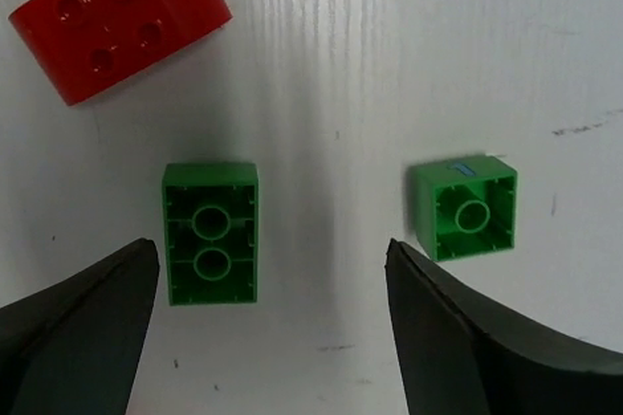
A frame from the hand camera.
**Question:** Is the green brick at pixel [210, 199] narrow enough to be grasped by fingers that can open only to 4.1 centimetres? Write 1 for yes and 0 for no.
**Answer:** 1

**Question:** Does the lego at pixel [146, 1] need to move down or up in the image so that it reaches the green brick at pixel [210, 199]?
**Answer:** down

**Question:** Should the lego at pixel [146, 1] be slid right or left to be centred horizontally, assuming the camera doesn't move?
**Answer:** right

